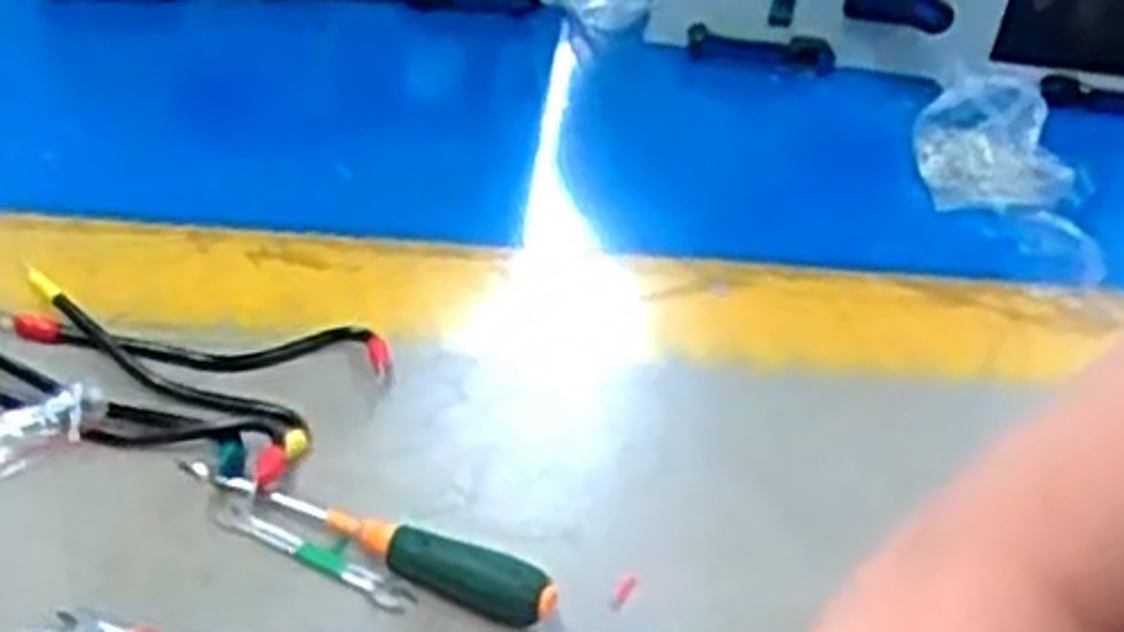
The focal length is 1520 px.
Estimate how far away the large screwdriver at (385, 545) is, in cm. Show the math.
Opposite edges: (251, 498), (556, 600)
Physical size across the line of sight ≈ 17.4 cm
Size in pixels = √((556 − 251)² + (600 − 498)²) = 322 px
Distance = focal length × physical size / size in pixels = 1520 × 17.4 / 322 = 82.1 cm
